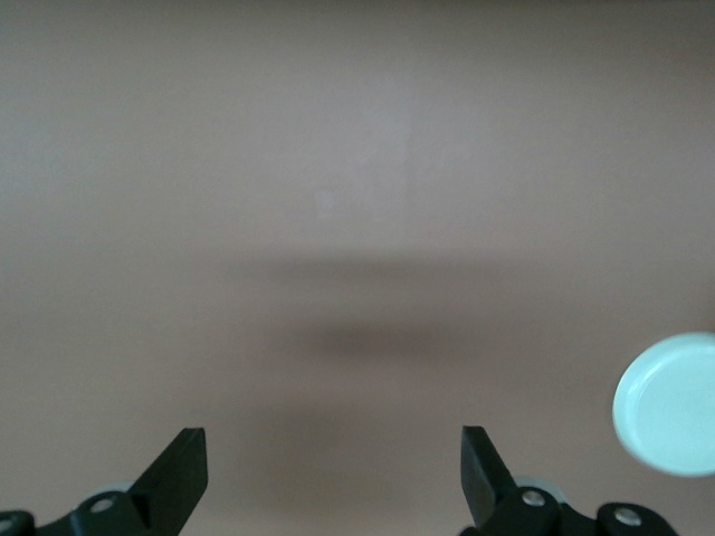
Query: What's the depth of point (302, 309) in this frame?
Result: The depth of point (302, 309) is 53.1 cm.
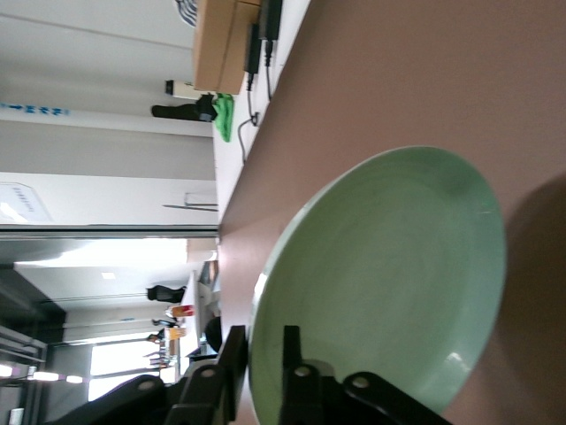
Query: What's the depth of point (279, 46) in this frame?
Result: The depth of point (279, 46) is 65.4 cm.
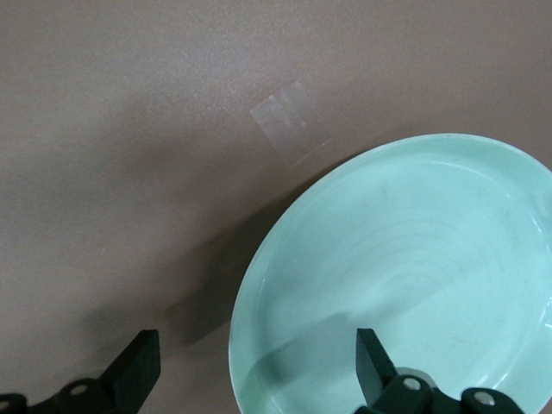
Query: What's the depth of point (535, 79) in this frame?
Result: The depth of point (535, 79) is 16.0 cm.
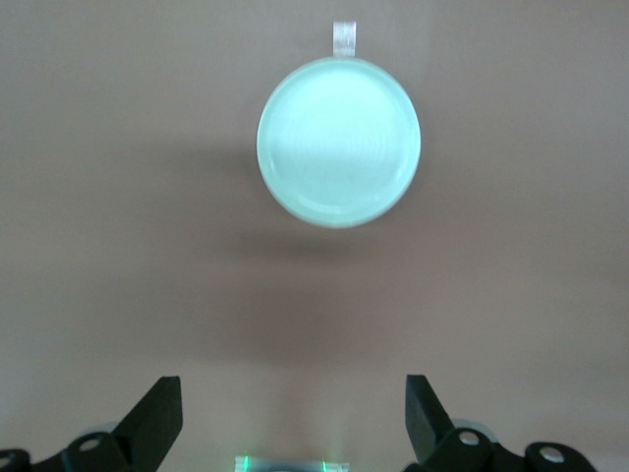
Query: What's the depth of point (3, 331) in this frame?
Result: The depth of point (3, 331) is 52.0 cm.
